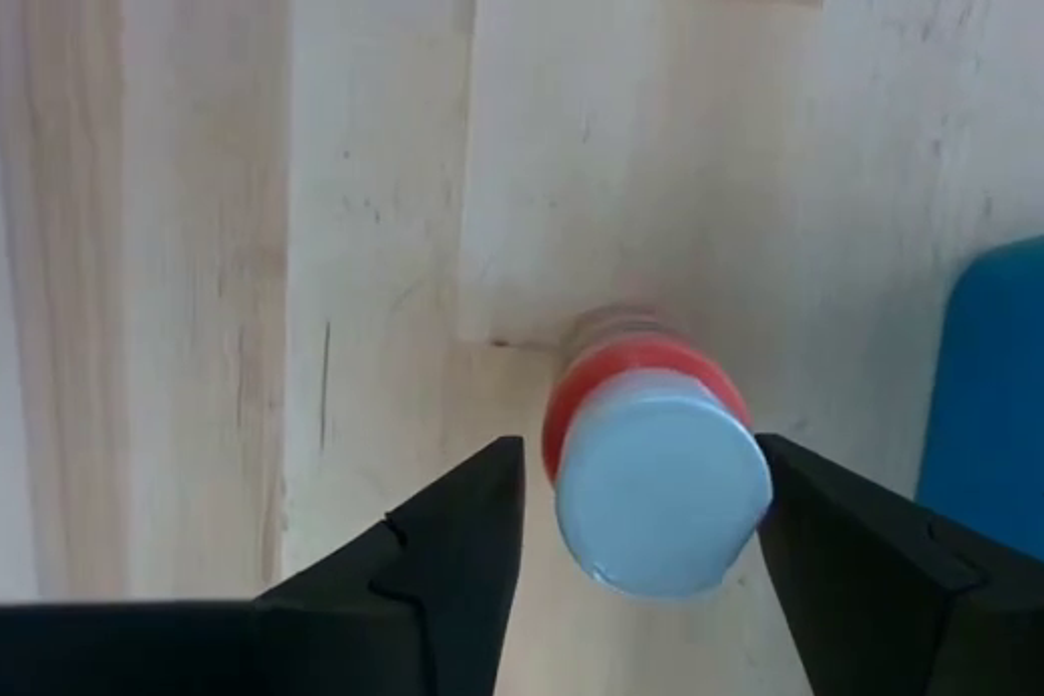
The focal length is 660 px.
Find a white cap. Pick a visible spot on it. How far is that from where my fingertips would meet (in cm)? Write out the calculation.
Where the fingertips would meet: at (653, 469), depth ~ 10.9 cm
White cap: at (662, 469), depth ~ 7.8 cm
Ahead = object depth - fingertip depth = 7.8 - 10.9 = -3.1 cm
Right of the fingertips ~ -0.2 cm
Down from the fingertips ~ -0.5 cm
Distance = sqrt(ahead**2 + right**2 + down**2) = sqrt((-3.1)**2 + (-0.2)**2 + (-0.5)**2) = 3.1 cm
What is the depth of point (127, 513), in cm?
18.3
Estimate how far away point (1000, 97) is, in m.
0.166
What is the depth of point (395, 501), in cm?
18.3
